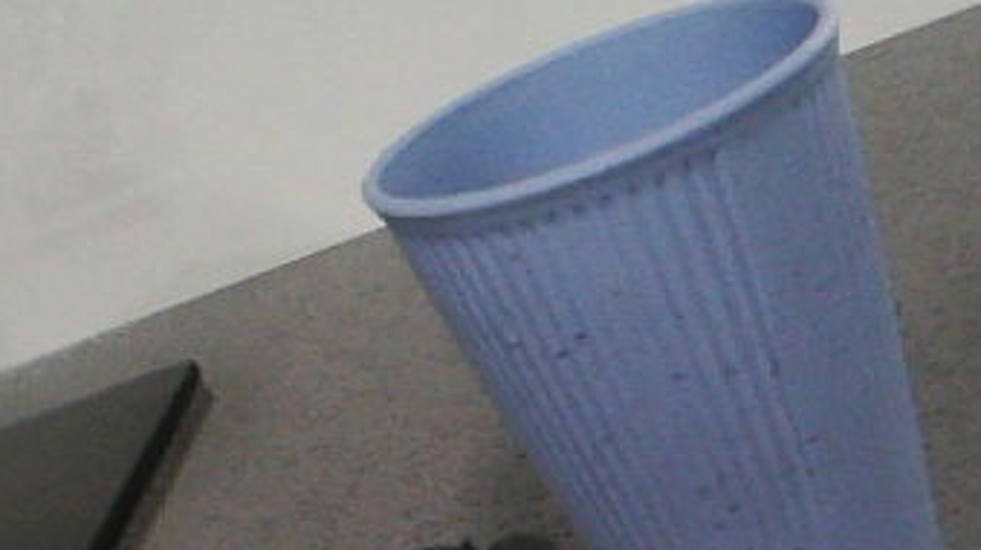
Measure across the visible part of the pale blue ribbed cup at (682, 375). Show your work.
Real span ≈ 6.5 cm
Opposite edges: (538, 468), (880, 251)
Apparent span = √((880 − 538)² + (468 − 251)²) = 405 px
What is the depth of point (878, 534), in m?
0.227
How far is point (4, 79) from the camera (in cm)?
58.0
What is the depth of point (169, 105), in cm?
57.4
